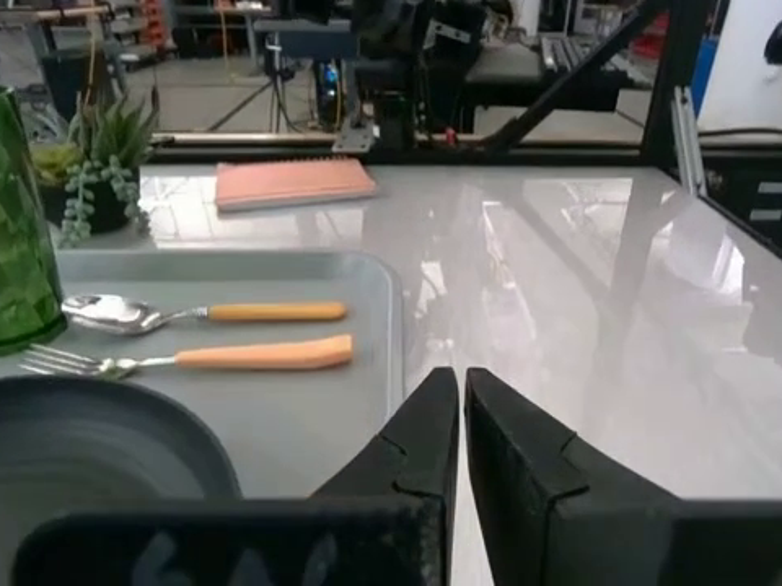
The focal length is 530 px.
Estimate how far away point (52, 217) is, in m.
0.489
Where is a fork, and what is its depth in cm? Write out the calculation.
Position in the image: (323, 352)
Opposite edges: (20, 364), (352, 353)
Size in the image = sqrt((352 - 20)**2 + (364 - 353)**2) = 332 px
Physical size ~ 21.6 cm
Distance = focal length * physical size / size in the image = 530 * 21.6 / 332 = 34.5 cm
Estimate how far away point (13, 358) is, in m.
0.339
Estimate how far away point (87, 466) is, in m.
0.253
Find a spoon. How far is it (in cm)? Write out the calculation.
Position in the image: (113, 314)
Opposite edges: (64, 313), (308, 320)
Size in the image = sqrt((308 - 64)**2 + (320 - 313)**2) = 244 px
Physical size ~ 16.1 cm
Distance = focal length * physical size / size in the image = 530 * 16.1 / 244 = 35.0 cm
